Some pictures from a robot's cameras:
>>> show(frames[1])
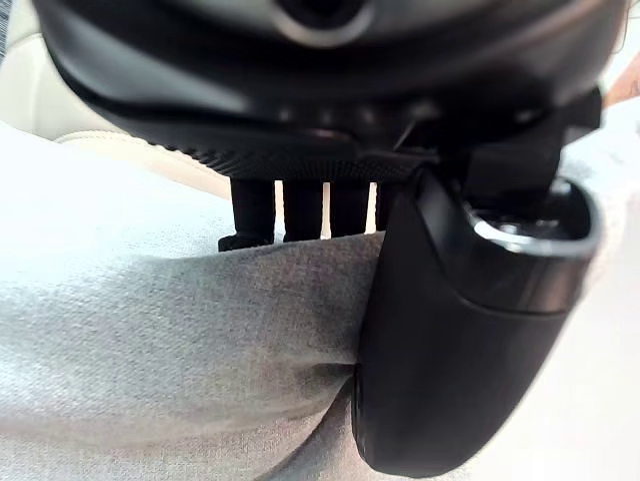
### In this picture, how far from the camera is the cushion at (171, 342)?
7.1 cm.

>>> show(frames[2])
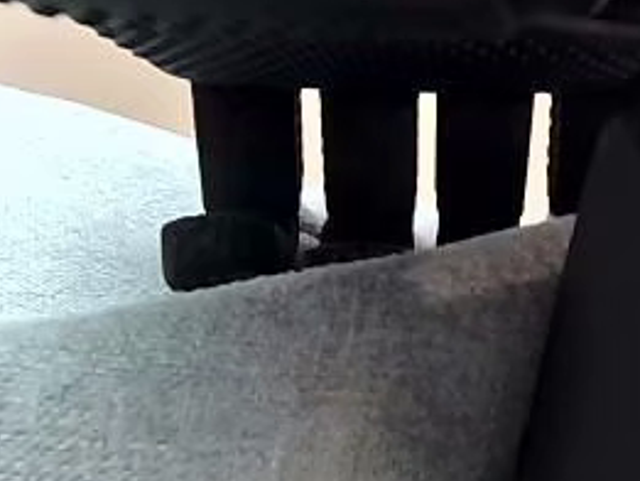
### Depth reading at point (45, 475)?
7.5 cm.

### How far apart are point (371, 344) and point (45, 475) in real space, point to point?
3.4 cm.

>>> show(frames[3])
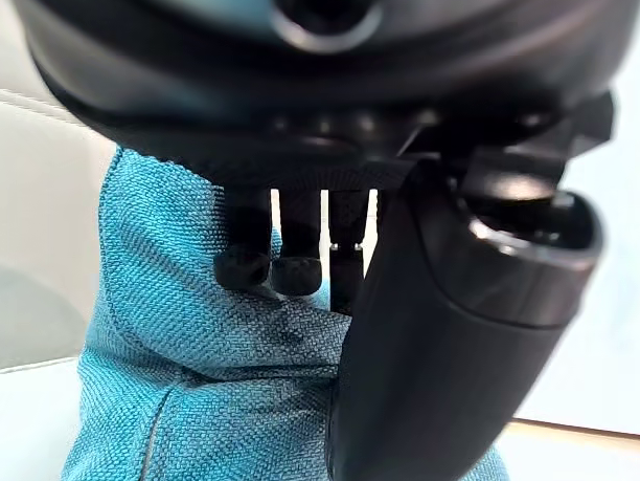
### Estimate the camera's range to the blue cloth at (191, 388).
8.8 cm.

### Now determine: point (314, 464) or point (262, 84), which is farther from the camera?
Point (314, 464).

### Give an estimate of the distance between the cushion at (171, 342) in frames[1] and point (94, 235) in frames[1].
4.9 cm.

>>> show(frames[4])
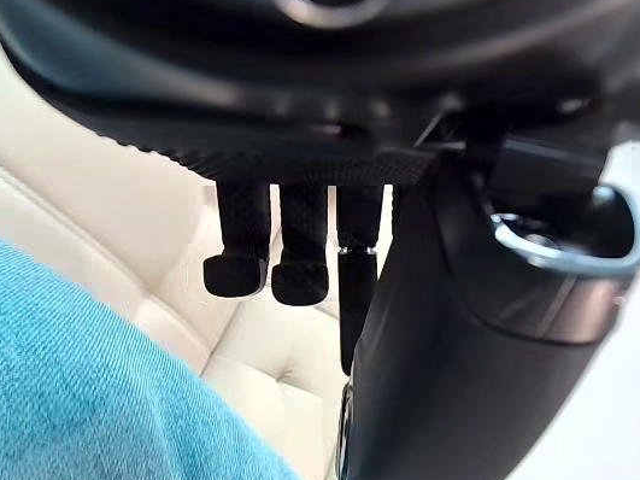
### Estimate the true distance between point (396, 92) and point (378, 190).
7.7 cm.

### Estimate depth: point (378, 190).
12.4 cm.

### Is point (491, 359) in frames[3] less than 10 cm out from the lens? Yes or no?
Yes.

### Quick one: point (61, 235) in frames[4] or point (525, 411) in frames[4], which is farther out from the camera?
Point (61, 235) in frames[4].

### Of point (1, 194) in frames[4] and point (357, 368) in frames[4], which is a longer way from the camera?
Point (1, 194) in frames[4].

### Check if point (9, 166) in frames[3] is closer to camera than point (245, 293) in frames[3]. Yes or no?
No.

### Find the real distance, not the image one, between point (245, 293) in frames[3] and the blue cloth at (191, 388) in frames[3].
3.0 cm.

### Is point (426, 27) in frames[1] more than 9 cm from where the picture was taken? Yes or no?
No.

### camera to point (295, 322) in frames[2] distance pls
7.1 cm.

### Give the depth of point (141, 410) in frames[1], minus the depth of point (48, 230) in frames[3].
-17.0 cm.

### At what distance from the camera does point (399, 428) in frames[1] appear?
7.1 cm.

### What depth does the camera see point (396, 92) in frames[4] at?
4.7 cm.

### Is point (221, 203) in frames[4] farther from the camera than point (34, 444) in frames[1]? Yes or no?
Yes.

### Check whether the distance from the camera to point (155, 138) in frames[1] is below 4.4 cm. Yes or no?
No.

